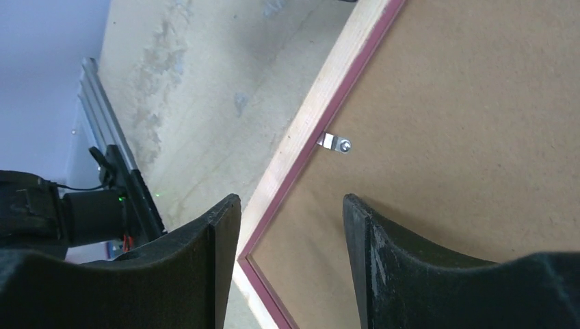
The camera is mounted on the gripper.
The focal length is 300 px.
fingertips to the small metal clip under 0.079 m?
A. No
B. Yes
B.
